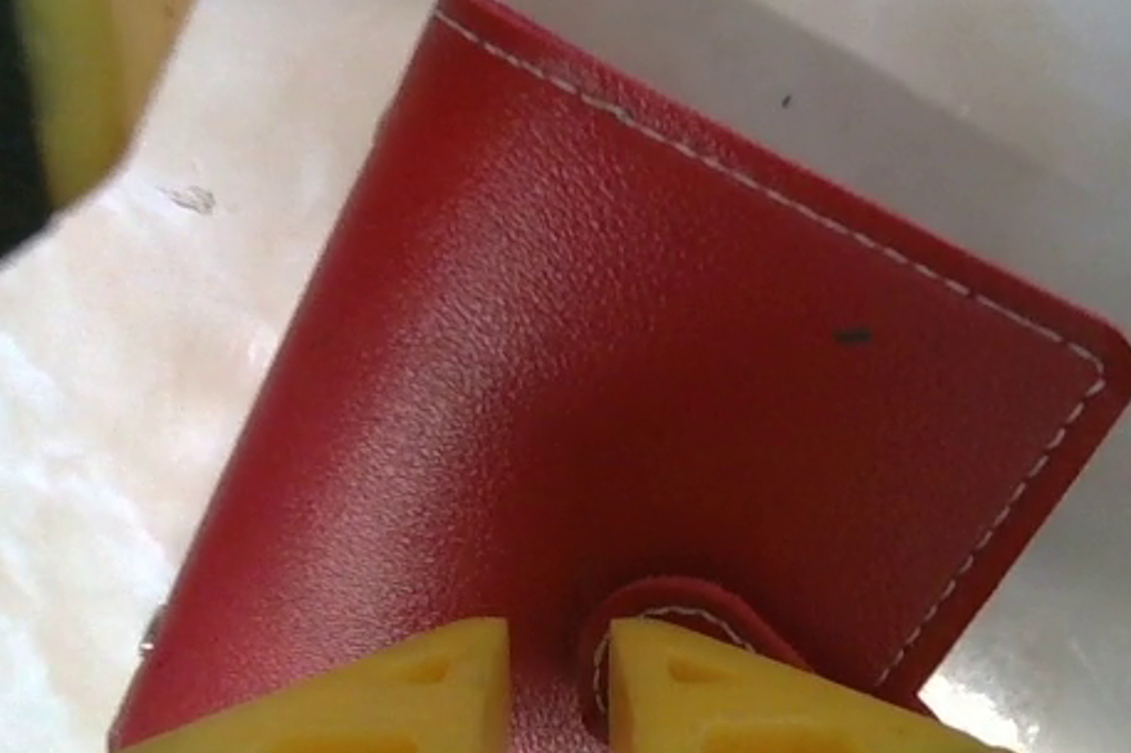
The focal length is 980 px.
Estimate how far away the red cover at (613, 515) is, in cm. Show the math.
Real span ≈ 7.7 cm
Edge pixels: (278, 359), (933, 665)
Span in the image = √((933 − 278)² + (665 − 359)²) = 723 px
Distance from the camera = focal length × real span ÷ span in the image = 980 × 7.7 ÷ 723 = 10.4 cm
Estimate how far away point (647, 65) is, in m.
0.104
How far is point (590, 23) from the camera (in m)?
0.105
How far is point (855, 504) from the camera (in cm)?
9.6
